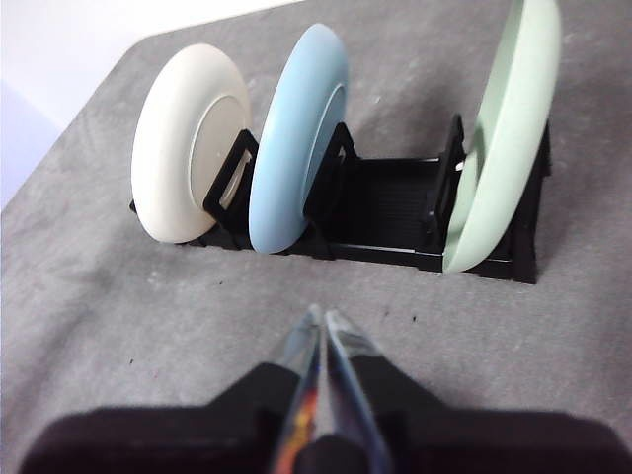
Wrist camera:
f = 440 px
The yellow plate at (189, 138) lies at a distance from the spot at pixel (579, 213) of about 0.327 metres.
Measured from the camera, the spot at pixel (261, 343) is 0.414 metres away.
In camera coordinates, the yellow plate at (189, 138) has a depth of 0.381 metres.
For the spot at pixel (518, 128) versus the spot at pixel (282, 343), the deeper object is the spot at pixel (518, 128).
